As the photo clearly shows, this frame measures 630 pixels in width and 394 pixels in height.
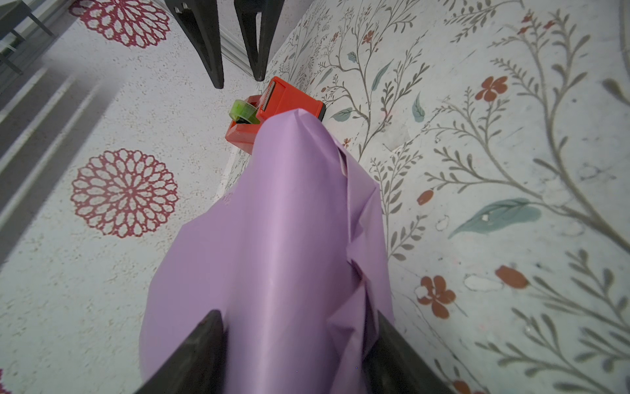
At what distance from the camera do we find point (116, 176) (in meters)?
0.425

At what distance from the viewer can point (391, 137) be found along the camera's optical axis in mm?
160

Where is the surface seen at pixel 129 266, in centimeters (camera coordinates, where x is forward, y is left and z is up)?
(40.4, 31.1, -12.3)

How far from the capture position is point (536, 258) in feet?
0.271

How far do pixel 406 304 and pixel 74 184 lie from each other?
531 mm

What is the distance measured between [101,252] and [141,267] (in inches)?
2.61

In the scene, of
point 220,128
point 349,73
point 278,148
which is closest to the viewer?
point 278,148

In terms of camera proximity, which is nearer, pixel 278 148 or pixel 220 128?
pixel 278 148

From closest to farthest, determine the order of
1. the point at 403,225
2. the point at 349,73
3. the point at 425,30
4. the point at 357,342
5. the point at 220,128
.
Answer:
the point at 357,342 < the point at 403,225 < the point at 425,30 < the point at 349,73 < the point at 220,128

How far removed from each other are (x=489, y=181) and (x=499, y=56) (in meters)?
0.068

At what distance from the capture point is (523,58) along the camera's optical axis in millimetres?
109

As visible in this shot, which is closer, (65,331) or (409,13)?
(409,13)

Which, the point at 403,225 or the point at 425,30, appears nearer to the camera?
the point at 403,225

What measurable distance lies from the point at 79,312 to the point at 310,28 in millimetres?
595

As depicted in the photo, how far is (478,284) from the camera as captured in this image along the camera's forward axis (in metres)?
0.093

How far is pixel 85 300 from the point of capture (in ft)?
1.183

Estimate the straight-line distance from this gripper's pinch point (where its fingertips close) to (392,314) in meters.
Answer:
0.046

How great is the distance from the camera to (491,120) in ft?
0.365

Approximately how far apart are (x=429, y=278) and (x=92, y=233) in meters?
0.508

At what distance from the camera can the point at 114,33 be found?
47.8cm

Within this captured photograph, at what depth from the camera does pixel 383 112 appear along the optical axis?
0.177 meters

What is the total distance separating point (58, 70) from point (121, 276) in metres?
0.381

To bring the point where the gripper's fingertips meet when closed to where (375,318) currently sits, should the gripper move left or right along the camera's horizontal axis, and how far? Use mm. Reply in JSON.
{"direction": "right", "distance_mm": 27}

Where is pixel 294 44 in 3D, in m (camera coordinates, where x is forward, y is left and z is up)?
(0.448, 0.011, 0.285)

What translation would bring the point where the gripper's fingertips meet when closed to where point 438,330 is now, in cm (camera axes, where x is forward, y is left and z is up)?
(0.2, -6.2, -0.6)

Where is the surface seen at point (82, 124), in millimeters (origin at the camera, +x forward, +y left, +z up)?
(413, 407, 124)

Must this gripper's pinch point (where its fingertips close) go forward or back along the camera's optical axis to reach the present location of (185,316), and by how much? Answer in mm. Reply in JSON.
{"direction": "forward", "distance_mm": 25}
